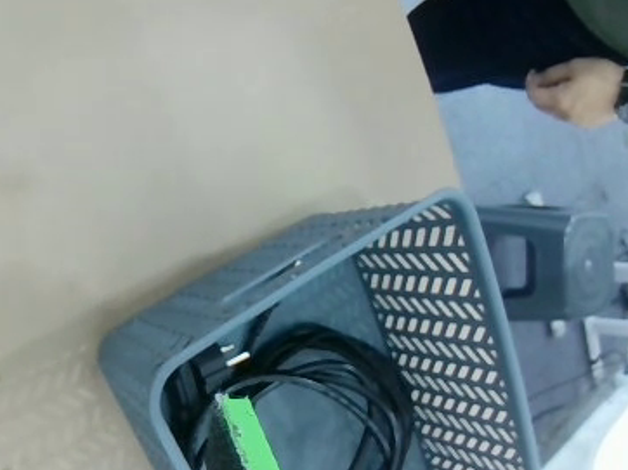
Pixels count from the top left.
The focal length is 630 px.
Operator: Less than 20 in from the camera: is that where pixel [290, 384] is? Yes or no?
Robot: yes
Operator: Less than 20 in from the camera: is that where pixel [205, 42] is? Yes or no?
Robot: yes
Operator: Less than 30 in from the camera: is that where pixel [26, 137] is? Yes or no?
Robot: yes
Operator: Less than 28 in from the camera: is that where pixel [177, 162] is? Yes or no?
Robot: yes
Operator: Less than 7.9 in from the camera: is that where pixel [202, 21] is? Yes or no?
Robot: no
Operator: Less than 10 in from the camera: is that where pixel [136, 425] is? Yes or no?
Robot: no
